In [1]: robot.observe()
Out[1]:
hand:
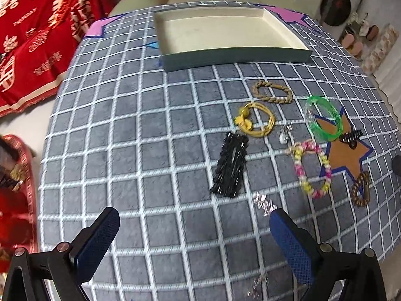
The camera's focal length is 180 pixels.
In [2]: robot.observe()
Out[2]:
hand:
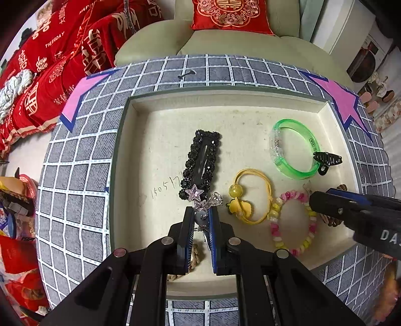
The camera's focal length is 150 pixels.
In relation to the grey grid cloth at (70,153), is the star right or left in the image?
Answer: right
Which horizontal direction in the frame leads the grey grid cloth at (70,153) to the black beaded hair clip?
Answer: right
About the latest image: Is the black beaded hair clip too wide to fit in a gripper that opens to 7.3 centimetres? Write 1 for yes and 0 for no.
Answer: 0
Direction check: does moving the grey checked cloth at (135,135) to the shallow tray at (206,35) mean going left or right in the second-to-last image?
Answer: right
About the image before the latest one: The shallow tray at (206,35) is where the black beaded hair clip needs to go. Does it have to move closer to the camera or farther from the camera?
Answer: farther
